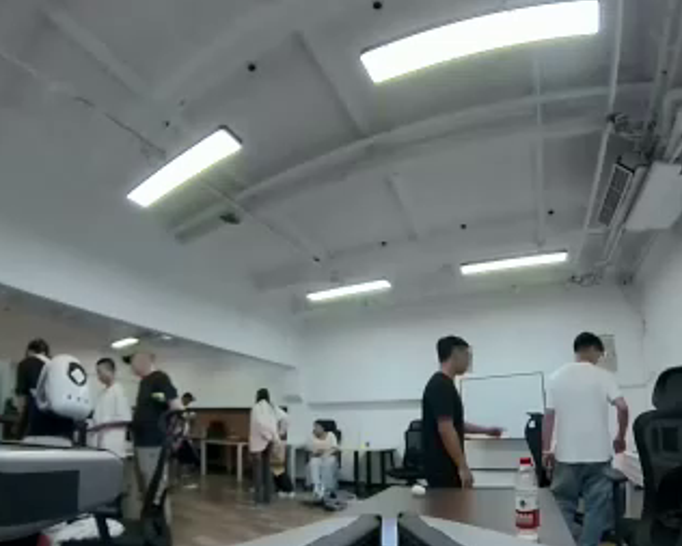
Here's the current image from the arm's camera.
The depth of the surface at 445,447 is 5 feet.
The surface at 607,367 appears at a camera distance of 11 feet.
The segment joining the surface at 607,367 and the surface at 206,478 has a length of 22 feet.
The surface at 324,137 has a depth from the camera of 10 feet.
